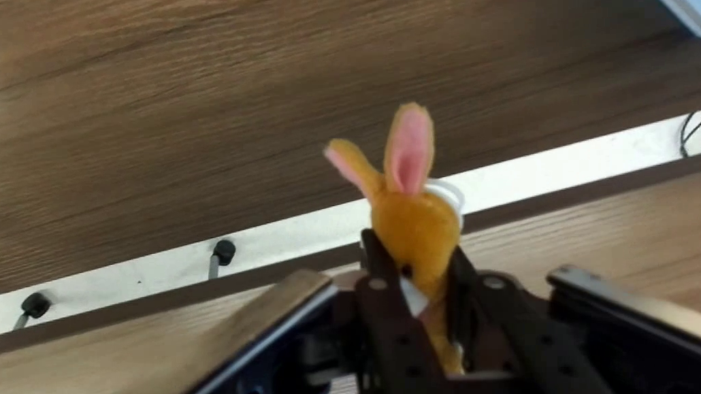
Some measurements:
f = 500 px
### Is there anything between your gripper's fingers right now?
Yes, a soft, long-eared toy appears to be held between my fingers.

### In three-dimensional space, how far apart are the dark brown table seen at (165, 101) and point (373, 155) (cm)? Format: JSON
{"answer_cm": 15}

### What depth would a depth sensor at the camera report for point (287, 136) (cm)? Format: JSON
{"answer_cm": 35}

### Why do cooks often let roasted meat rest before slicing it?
Resting helps the meat keep more of its juices when it is cut.

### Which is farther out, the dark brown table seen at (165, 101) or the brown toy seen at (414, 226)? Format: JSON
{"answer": "dark brown table"}

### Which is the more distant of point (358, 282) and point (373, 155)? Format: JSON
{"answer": "point (373, 155)"}

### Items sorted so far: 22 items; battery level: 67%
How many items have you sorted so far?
22 items

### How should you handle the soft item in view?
Grip it gently around the body.

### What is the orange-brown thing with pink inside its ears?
It looks like a small plush rabbit toy.

